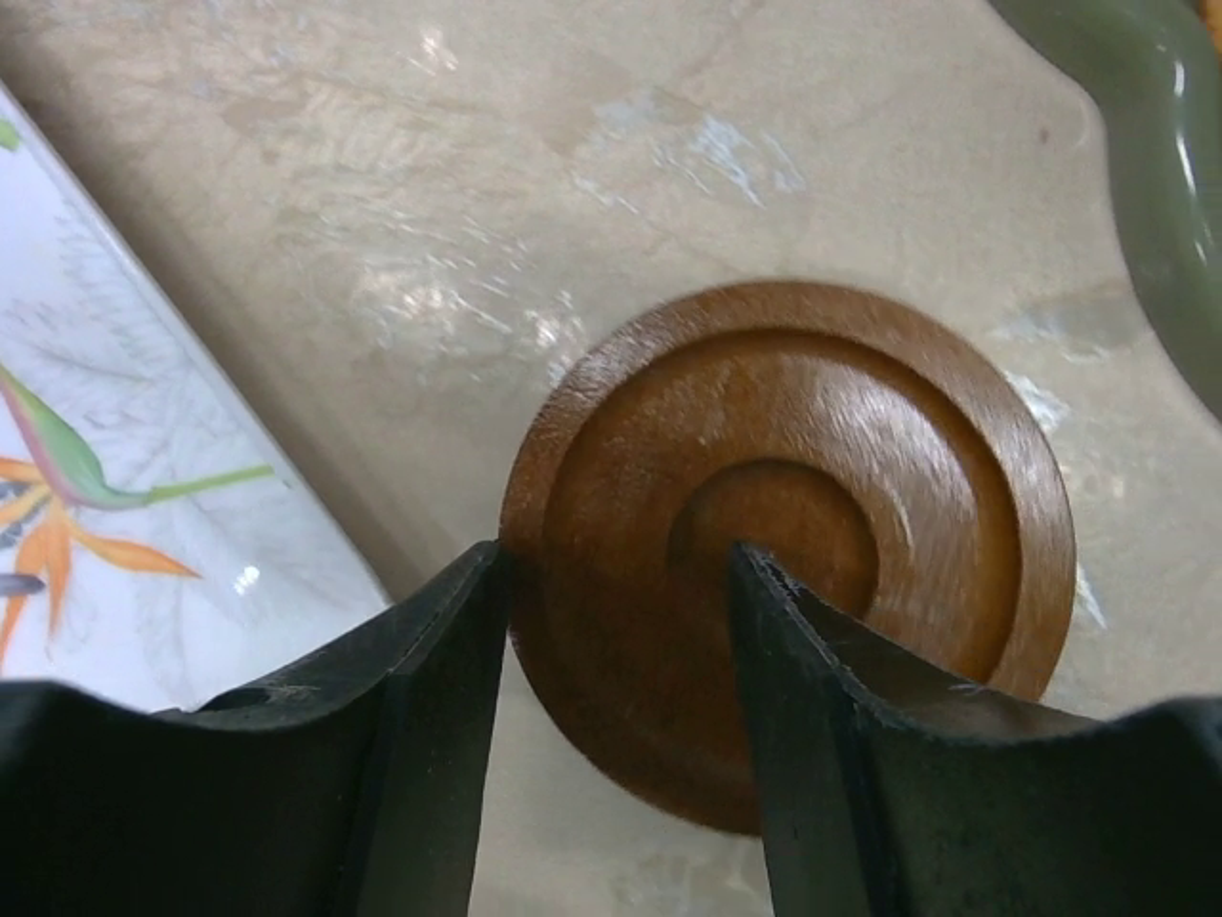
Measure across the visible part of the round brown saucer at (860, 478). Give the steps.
Real span: about 11.1 cm
Edge pixels: (519, 661), (1030, 414)
Span in pixels = sqrt((1030 - 519)^2 + (661 - 414)^2) = 568 px
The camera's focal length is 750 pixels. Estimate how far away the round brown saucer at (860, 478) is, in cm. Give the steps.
Depth = focal length * real span / span in pixels = 750 * 11.1 / 568 = 14.7 cm
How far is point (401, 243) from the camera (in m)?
0.16
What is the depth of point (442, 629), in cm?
9.8
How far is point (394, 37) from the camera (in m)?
0.16
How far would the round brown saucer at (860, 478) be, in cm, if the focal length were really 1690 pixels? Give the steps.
Depth = focal length * real span / span in pixels = 1690 * 11.1 / 568 = 33.0 cm
